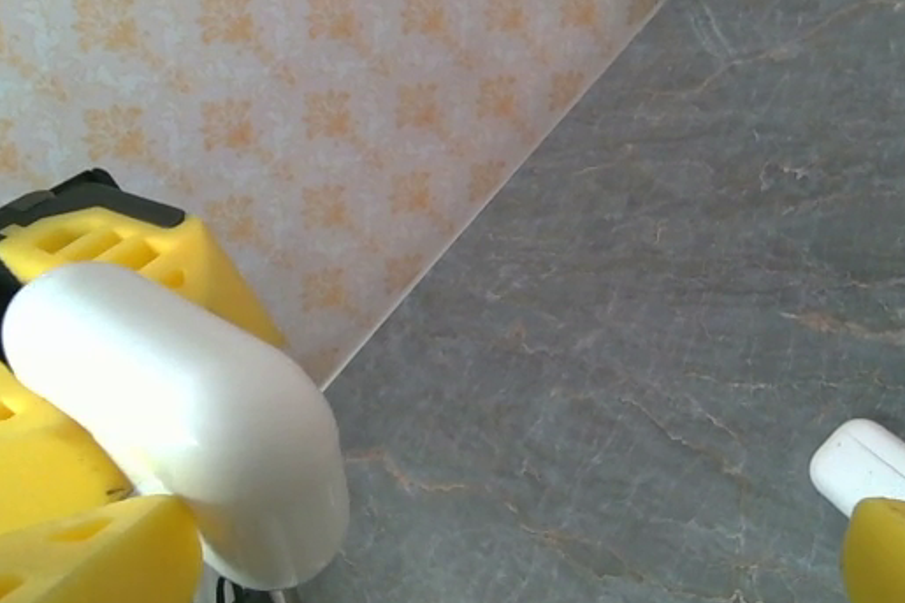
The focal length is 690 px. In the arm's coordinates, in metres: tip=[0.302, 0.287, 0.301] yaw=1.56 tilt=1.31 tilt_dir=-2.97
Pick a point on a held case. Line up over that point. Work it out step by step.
Held case: at (180, 419)
Spot straight below the gripper: below the image
Error right in the image ≈ -0.024 m
Error up in the image ≈ 0.005 m
Image right, in the arm's axes = (cos(yaw), sin(yaw)) = (cos(1.56), sin(1.56)) = (0.011, 1.000)
Image up, in the arm's axes = (-sin(yaw), cos(yaw)) = (-1.000, 0.011)
Move = error right * image right + error up * image up = -0.024 * (0.011, 1.000) + 0.005 * (-1.000, 0.011) = (-0.005, -0.024) m
Goal = tip + move = (0.302, 0.287) + (-0.005, -0.024) = (0.297, 0.263) m
Length of the move = sqrt((-0.005)^2 + (-0.024)^2) = 0.025 m
Lined up before moving (within 0.02 m)? 0.025 >= 0.02, so no
